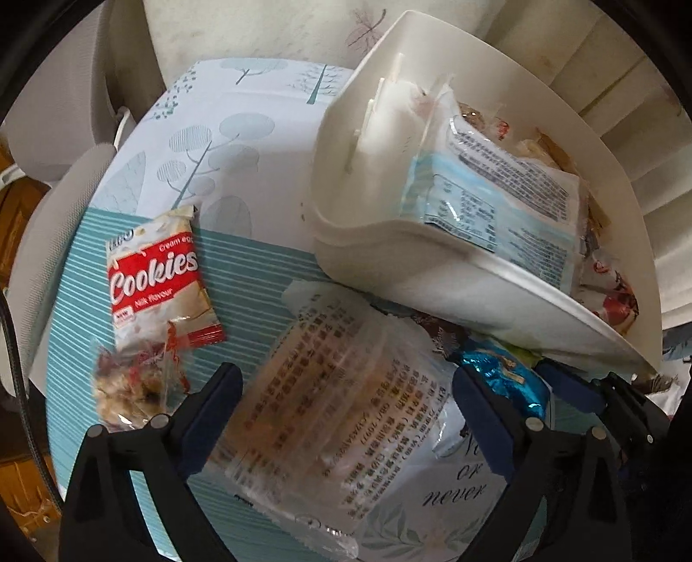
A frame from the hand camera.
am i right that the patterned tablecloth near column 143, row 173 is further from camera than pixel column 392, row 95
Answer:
no
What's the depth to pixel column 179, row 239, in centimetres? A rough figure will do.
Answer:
12
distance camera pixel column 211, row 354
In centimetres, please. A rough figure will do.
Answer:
12
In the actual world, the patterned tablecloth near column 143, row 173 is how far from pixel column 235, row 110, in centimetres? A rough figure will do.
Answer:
8
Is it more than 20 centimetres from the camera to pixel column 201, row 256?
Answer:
no
